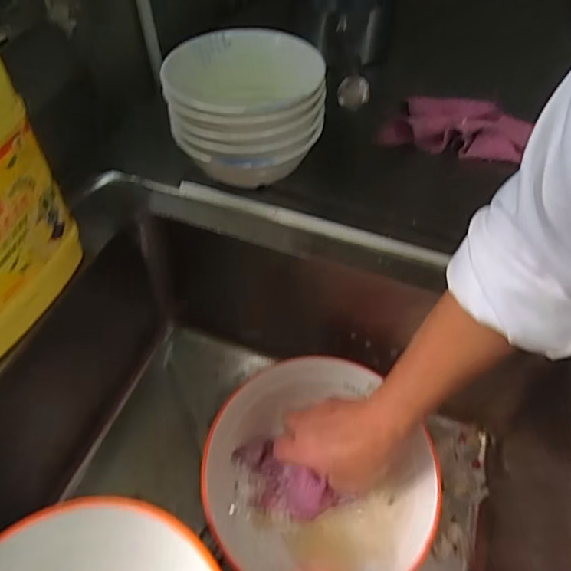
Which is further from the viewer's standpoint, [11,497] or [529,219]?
[11,497]

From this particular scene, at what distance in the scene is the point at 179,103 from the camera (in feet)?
1.342

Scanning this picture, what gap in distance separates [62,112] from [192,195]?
166mm

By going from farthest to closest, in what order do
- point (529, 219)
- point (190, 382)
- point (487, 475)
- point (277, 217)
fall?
point (190, 382) → point (487, 475) → point (277, 217) → point (529, 219)

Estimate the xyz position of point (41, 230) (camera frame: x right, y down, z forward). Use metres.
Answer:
(-0.185, -0.043, 0.378)

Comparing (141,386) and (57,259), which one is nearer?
(57,259)

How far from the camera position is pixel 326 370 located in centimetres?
53.3

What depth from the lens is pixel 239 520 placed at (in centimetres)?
46.4

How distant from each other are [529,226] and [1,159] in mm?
341

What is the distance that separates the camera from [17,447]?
1.848 feet

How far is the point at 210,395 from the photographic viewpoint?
23.94 inches

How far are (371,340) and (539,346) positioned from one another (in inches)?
10.28

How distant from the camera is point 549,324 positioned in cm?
33.0

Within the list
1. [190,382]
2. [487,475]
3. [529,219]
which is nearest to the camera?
[529,219]

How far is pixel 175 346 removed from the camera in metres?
0.613

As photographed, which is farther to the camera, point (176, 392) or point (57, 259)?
point (176, 392)

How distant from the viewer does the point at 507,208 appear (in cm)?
32.2

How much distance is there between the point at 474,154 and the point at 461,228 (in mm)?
113

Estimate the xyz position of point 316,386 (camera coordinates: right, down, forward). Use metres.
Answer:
(0.032, 0.102, 0.529)

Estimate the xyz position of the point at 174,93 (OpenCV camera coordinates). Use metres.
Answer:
(-0.094, -0.163, 0.408)

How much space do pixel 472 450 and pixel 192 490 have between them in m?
0.299

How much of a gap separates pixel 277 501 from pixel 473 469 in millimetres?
215

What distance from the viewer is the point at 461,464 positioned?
56.3 cm
